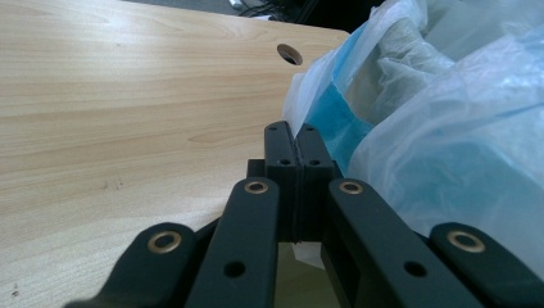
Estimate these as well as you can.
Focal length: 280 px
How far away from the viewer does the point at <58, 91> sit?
9 inches.

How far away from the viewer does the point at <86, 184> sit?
8 inches.

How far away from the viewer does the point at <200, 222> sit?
9 inches.

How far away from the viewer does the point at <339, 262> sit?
3 inches.

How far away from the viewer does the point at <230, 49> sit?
15 inches.

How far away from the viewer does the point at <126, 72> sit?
11 inches.

